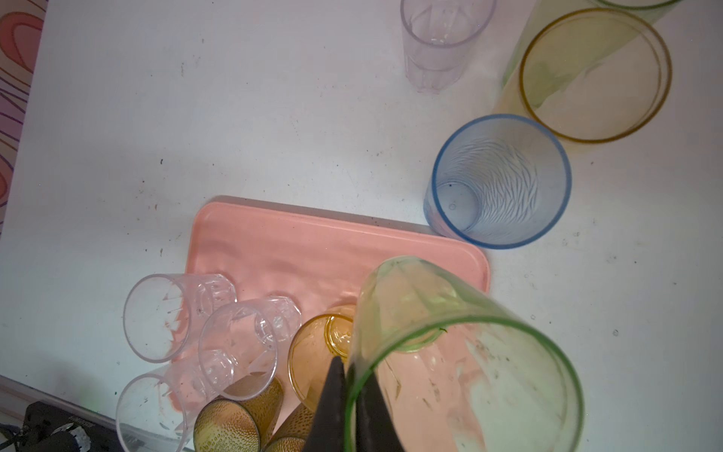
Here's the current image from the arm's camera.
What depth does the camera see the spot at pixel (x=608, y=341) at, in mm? The spot at pixel (x=608, y=341) sits about 267 mm away.
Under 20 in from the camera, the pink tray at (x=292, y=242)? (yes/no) Yes.
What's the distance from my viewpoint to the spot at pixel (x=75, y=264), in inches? Roughly 15.8 in.
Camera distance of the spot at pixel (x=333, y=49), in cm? Its depth is about 34.9 cm.
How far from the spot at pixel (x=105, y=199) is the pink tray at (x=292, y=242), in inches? About 12.6 in.
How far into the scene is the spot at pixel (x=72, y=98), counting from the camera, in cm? I'd say 42.6 cm.
